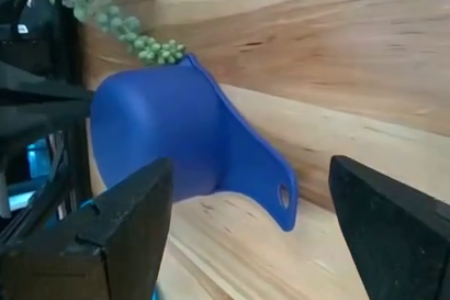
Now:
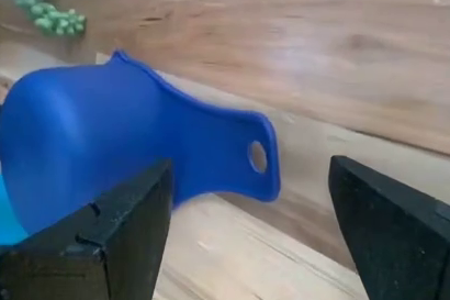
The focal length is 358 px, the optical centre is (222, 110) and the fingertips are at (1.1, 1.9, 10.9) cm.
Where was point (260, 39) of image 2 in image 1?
[376, 56]
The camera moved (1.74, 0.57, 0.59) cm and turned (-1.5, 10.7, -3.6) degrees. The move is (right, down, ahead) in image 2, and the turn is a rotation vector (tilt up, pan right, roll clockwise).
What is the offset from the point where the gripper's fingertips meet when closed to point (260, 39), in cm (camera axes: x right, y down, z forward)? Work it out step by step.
Same point in image 1: (376, 56)
Lens distortion: small
Without the rotation = (376, 56) rotated by (1.5, -10.7, 3.6) degrees = (305, 57)
Shift in x = 305 − 260 = 45 px
Pixels from centre = 305 − 222 = 83 px
Depth = (focal length × move right − pixels from centre × move ahead) ÷ shift = (358 × 1.74 − 83 × 0.59) ÷ 45 = (622.92 − 48.97) ÷ 45 = 573.95 ÷ 45 = 12.8 cm
Right of the camera = (x − centre x) × depth ÷ focal length = (260 − 222) × 12.8 ÷ 358 = 1.4 cm
Down from the camera = (y − centre y) × depth ÷ focal length = (39 − 110) × 12.8 ÷ 358 = -2.5 cm
From the fingertips = (right, down, depth) − fingertips = (1.4, -2.5, 12.8) − (1.1, 1.9, 10.9) = (0.3, -4.4, 1.9) cm
Between the fingers? no
